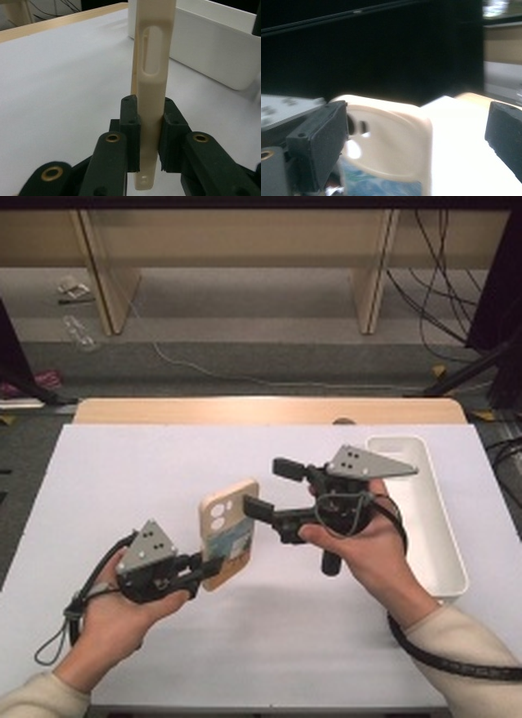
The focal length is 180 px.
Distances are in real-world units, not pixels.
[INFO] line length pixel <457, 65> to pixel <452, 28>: 0.3 meters
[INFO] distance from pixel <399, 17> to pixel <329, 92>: 0.7 meters
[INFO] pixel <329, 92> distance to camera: 1.1 meters
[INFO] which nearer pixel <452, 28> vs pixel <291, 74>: pixel <291, 74>
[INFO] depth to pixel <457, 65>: 1.5 meters
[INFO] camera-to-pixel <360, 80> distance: 1.2 meters
